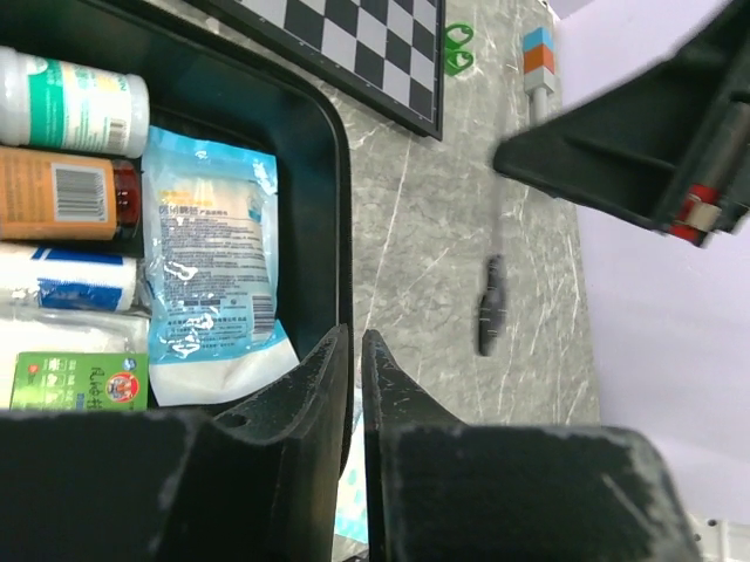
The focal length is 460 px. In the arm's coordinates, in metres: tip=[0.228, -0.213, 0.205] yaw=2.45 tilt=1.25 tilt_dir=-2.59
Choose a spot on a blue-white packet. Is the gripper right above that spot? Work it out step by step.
Blue-white packet: at (219, 345)
Going straight down, the gripper lands at: (165, 359)
Error right in the picture ≈ 0.030 m
Error up in the picture ≈ 0.009 m
Picture right, in the arm's axes = (cos(yaw), sin(yaw)) = (cos(2.45), sin(2.45)) = (-0.770, 0.638)
Picture up, in the arm's axes = (-sin(yaw), cos(yaw)) = (-0.638, -0.770)
Move = error right × picture right + error up × picture up = 0.030 × (-0.770, 0.638) + 0.009 × (-0.638, -0.770) = (-0.029, 0.012) m
Goal = tip + move = (0.228, -0.213) + (-0.029, 0.012) = (0.199, -0.201) m
Length of the move = √((-0.029)² + 0.012²) = 0.031 m
Lined up (within 0.02 m)? 0.031 ≥ 0.02, so no
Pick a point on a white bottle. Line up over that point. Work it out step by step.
White bottle: at (59, 104)
Going straight down, the gripper lands at: (165, 359)
Error right in the picture ≈ -0.075 m
Error up in the picture ≈ 0.119 m
Picture right, in the arm's axes = (cos(yaw), sin(yaw)) = (cos(2.45), sin(2.45)) = (-0.770, 0.638)
Picture up, in the arm's axes = (-sin(yaw), cos(yaw)) = (-0.638, -0.770)
Move = error right × picture right + error up × picture up = -0.075 × (-0.770, 0.638) + 0.119 × (-0.638, -0.770) = (-0.018, -0.139) m
Goal = tip + move = (0.228, -0.213) + (-0.018, -0.139) = (0.210, -0.352) m
Length of the move = √((-0.018)² + (-0.139)²) = 0.140 m
Lined up before moving (within 0.02 m)? 0.140 ≥ 0.02, so no
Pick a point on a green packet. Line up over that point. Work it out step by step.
Green packet: at (53, 381)
Going straight down, the gripper lands at: (165, 359)
Error right in the picture ≈ -0.055 m
Error up in the picture ≈ -0.015 m
Picture right, in the arm's axes = (cos(yaw), sin(yaw)) = (cos(2.45), sin(2.45)) = (-0.770, 0.638)
Picture up, in the arm's axes = (-sin(yaw), cos(yaw)) = (-0.638, -0.770)
Move = error right × picture right + error up × picture up = -0.055 × (-0.770, 0.638) + (-0.015) × (-0.638, -0.770) = (0.052, -0.024) m
Goal = tip + move = (0.228, -0.213) + (0.052, -0.024) = (0.280, -0.237) m
Length of the move = √(0.052² + (-0.024)²) = 0.057 m
Lined up before moving (within 0.02 m)? 0.057 ≥ 0.02, so no
